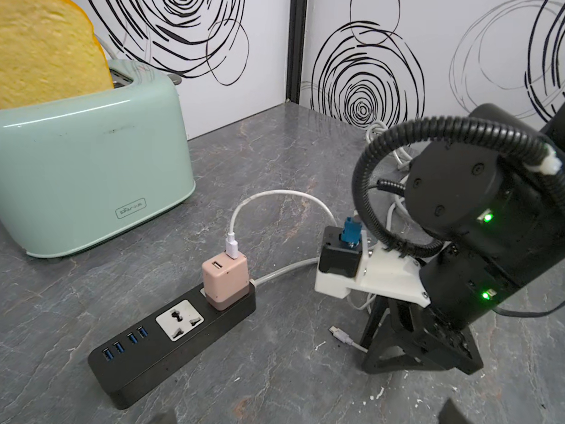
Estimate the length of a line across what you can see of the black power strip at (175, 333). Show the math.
Actual span ≈ 5.6 cm
Edges: (158, 310), (193, 357)
Span in the image = √((193 − 158)² + (357 − 310)²) = 59 px
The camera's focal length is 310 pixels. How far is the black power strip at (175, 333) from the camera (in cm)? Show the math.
Depth = focal length × actual span ÷ span in the image = 310 × 5.6 ÷ 59 = 29.4 cm
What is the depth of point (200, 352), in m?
0.312
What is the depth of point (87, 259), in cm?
38.2
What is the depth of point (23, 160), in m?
0.290
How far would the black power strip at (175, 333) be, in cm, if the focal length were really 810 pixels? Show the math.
Depth = focal length × actual span ÷ span in the image = 810 × 5.6 ÷ 59 = 76.9 cm
